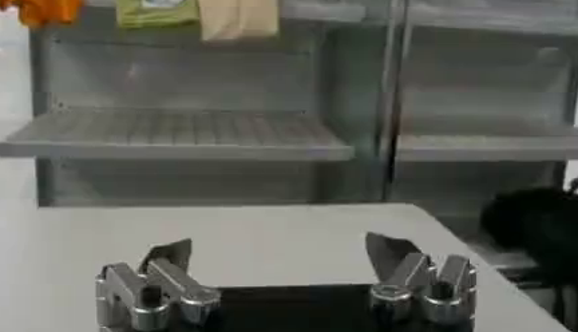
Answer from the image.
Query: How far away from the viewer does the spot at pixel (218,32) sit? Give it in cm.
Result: 103.9 cm
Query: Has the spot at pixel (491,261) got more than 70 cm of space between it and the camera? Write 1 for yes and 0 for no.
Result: 1
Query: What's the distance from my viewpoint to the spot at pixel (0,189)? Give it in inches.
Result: 55.0 in
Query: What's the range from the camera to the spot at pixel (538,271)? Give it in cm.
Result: 132.5 cm
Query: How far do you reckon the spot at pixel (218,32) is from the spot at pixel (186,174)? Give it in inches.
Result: 23.4 in
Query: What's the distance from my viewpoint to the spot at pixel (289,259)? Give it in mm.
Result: 494 mm
